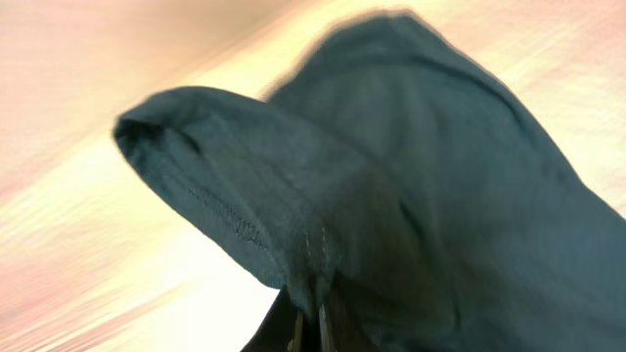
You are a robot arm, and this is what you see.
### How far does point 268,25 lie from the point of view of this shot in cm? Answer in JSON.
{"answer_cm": 30.3}

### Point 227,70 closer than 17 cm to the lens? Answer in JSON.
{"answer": false}

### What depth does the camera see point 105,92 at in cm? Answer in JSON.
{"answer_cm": 32.3}

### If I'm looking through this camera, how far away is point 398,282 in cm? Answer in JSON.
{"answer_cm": 21.9}

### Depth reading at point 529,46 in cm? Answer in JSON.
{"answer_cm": 25.5}

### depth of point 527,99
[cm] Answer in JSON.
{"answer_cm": 24.4}

